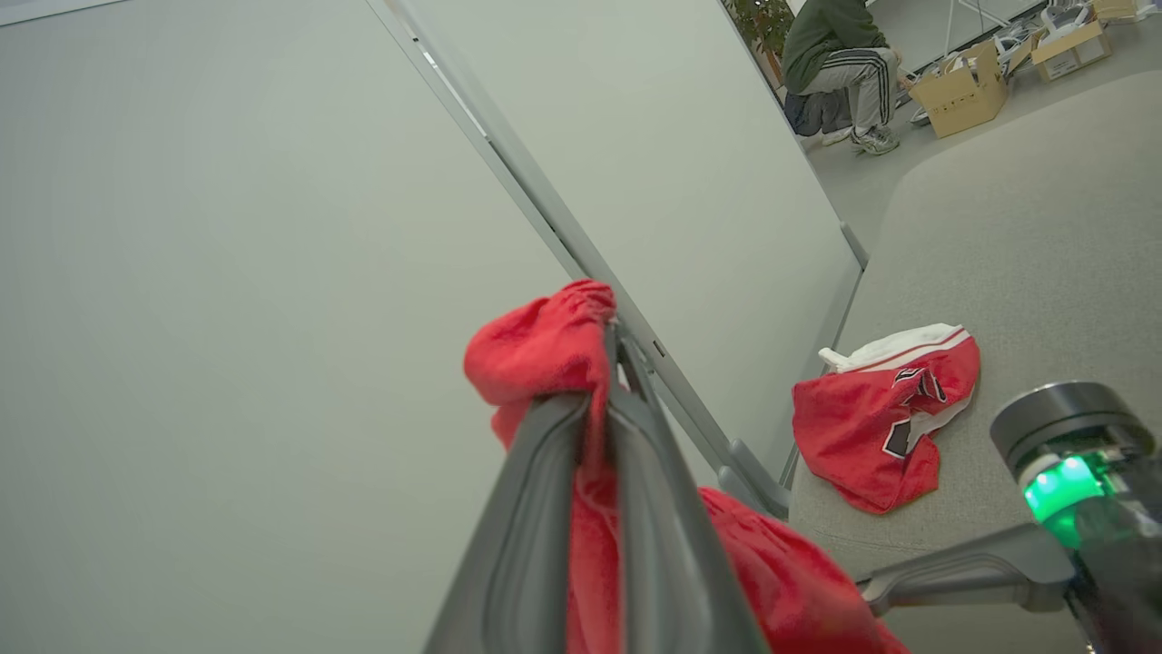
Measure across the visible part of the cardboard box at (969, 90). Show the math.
Actual size ≈ 36.6 cm
Edges: (927, 113), (1002, 73)
Apparent size = √((1002 − 927)² + (113 − 73)²) = 85 px
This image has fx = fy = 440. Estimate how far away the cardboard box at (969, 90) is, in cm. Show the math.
Distance from the camera = focal length × actual size / apparent size = 440 × 36.6 / 85 = 189.5 cm
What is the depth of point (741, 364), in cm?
87.4
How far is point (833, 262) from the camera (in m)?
1.181
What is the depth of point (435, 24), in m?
0.628
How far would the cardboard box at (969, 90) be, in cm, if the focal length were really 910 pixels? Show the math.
Distance from the camera = focal length × actual size / apparent size = 910 × 36.6 / 85 = 391.8 cm
